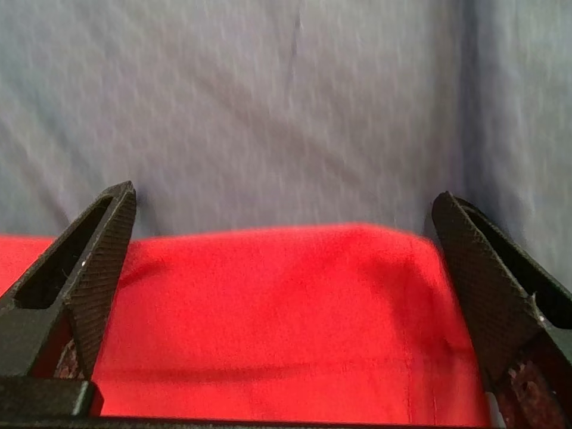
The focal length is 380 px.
**Question:** What distance is pixel (438, 375) from the camera at? In cm, please.
**Answer:** 11.4cm

**Question:** distance camera pixel (66, 223)
In cm, please.
**Answer:** 11.1cm

**Question:** Please report the distance between the lens and pixel (37, 120). In cm, please.
**Answer:** 11.2cm

**Question:** Need depth of pixel (364, 323) from the camera. In cm, please.
**Answer:** 11.5cm

**Question:** Estimate the camera's range to pixel (151, 164). In cm, please.
**Answer:** 11.3cm

**Question:** Depth reading at pixel (333, 368)? In cm, please.
**Answer:** 10.9cm

**Question:** In this picture, how far from the camera is pixel (483, 235)? In cm, please.
**Answer:** 9.8cm

